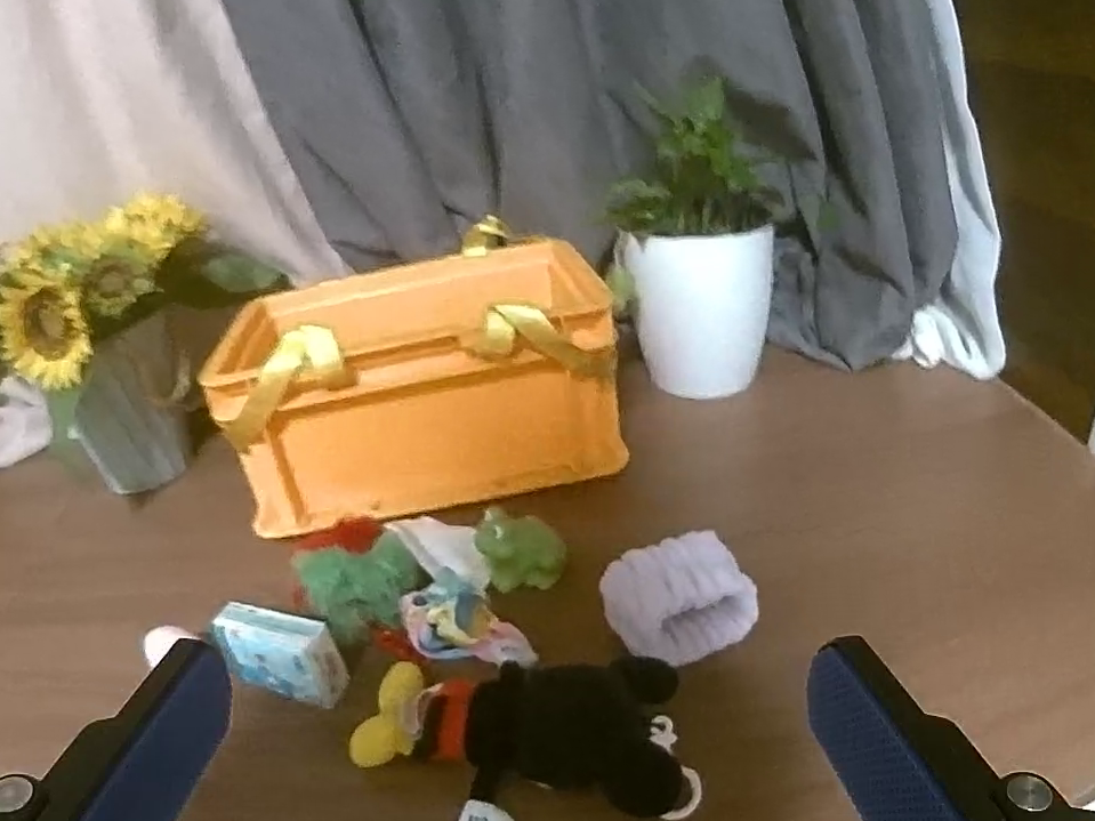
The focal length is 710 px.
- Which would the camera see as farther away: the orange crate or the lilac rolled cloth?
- The orange crate
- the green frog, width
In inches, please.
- ~2.2 inches
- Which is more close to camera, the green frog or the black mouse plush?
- The black mouse plush
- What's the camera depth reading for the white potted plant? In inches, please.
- ~22.0 inches
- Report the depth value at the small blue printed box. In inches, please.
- ~13.8 inches
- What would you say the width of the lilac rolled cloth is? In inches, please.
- ~3.1 inches
